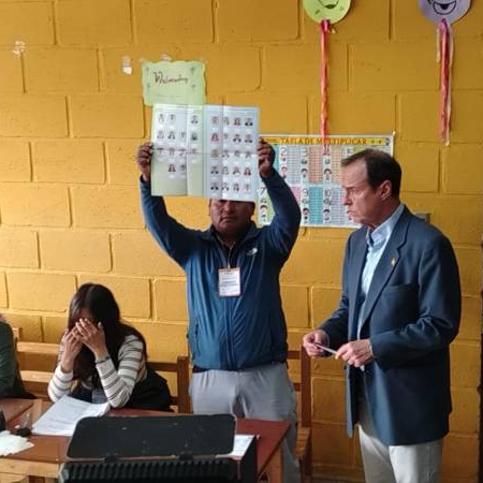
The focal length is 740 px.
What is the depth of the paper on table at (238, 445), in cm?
210.4
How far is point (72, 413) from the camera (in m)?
2.406
